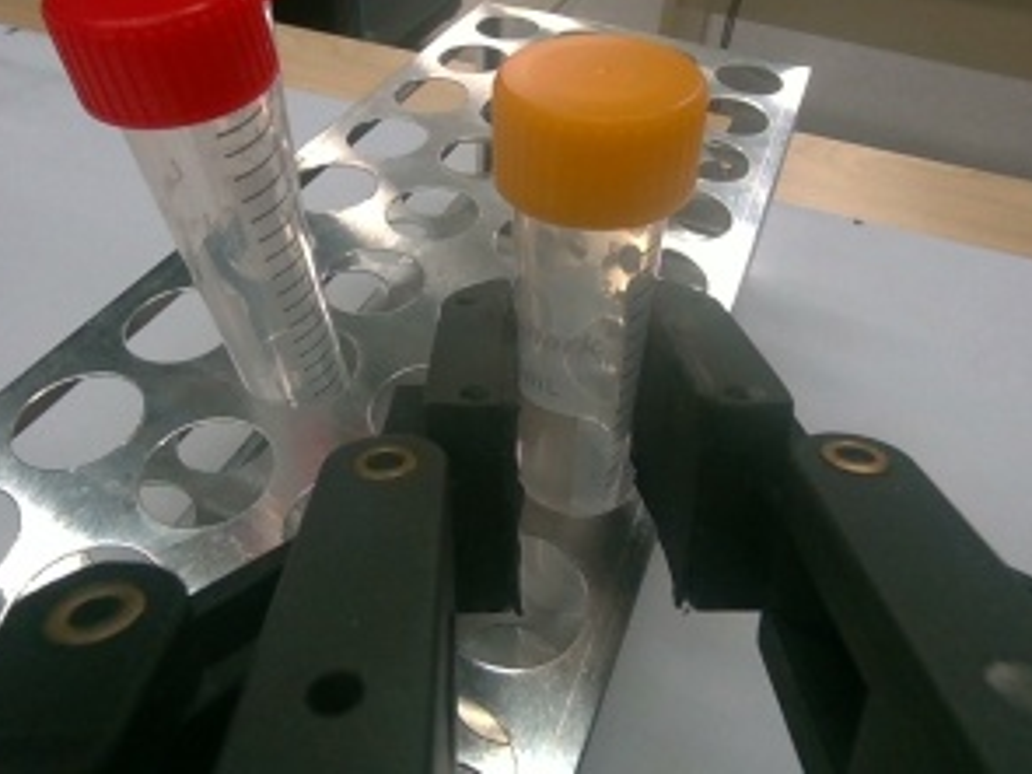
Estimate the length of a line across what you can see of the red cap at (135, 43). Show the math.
Actual span ≈ 2.0 cm
Edge pixels: (67, 66), (260, 1)
Span in pixels = sqrt((260 - 67)^2 + (66 - 1)^2) = 204 px
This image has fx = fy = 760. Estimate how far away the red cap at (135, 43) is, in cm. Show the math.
Distance from the camera = focal length * actual span / span in pixels = 760 * 2.0 / 204 = 7.5 cm
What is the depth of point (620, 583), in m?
0.088
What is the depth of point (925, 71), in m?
2.020
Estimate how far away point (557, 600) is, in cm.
8.5
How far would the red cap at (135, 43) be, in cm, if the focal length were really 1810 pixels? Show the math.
Distance from the camera = focal length * actual span / span in pixels = 1810 * 2.0 / 204 = 17.7 cm
